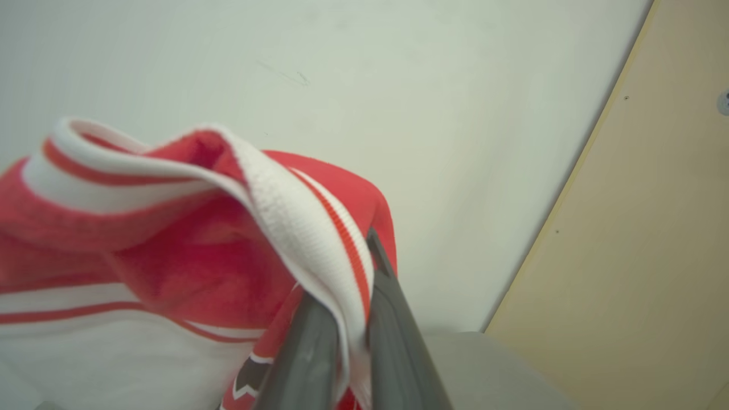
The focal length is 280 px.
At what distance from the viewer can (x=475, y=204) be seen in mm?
608

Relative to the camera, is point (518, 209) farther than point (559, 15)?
Yes

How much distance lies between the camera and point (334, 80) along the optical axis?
0.401 meters

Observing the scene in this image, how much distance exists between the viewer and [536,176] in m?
0.644

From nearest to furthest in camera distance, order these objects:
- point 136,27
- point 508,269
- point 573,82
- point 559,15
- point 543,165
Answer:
point 136,27
point 559,15
point 573,82
point 543,165
point 508,269

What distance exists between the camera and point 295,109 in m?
0.398

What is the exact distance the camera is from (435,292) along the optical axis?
0.704 m

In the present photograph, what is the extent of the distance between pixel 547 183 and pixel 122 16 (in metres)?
0.834

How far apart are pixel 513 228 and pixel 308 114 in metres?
0.570

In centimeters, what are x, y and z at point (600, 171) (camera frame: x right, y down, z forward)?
(54.2, -12.9, 60.4)

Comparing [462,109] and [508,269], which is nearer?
[462,109]

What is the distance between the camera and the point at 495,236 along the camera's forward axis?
26.73 inches

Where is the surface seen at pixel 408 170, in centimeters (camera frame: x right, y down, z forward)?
(8.3, -10.6, 51.1)

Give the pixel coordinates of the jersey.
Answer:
(188,267)

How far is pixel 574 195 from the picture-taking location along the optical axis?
650 mm

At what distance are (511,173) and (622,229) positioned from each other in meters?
0.250

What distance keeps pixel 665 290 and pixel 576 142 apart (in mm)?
367

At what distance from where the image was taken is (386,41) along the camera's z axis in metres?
0.399
